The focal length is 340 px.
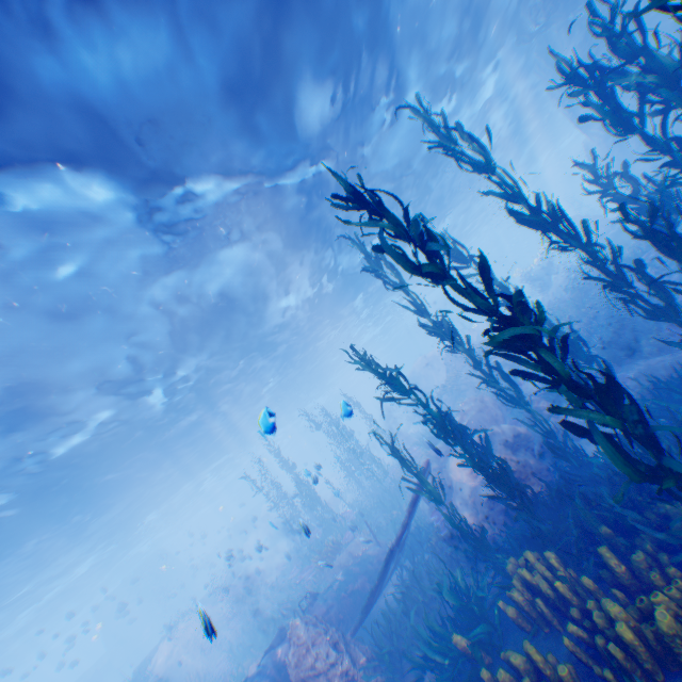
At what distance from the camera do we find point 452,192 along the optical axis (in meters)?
26.9

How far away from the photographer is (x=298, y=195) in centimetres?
1355

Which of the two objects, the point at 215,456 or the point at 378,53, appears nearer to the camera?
the point at 378,53

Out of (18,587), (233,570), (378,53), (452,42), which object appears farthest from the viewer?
(18,587)

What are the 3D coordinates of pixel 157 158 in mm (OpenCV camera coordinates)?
(-4574, -4547, 8484)

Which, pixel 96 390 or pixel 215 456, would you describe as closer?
pixel 96 390

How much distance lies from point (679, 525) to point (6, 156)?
41.1ft

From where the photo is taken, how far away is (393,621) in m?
9.20

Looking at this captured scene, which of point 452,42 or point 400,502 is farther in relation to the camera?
point 400,502

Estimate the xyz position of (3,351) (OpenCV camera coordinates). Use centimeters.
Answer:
(-933, 28, 944)

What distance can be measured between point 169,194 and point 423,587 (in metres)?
12.4

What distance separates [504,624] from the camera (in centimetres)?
598

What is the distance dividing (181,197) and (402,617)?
1289cm

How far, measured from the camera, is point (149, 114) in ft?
25.1

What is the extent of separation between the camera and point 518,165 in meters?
35.8

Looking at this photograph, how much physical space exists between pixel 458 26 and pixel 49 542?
115 ft

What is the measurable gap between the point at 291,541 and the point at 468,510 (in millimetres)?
32617

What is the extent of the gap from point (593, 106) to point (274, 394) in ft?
106

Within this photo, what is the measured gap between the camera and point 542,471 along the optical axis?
9.18m

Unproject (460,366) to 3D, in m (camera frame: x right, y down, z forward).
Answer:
(8.28, 1.73, 23.56)

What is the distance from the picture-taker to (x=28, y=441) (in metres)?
13.0

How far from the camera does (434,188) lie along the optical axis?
76.7ft

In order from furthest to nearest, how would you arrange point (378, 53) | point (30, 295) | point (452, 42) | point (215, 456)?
1. point (215, 456)
2. point (452, 42)
3. point (378, 53)
4. point (30, 295)
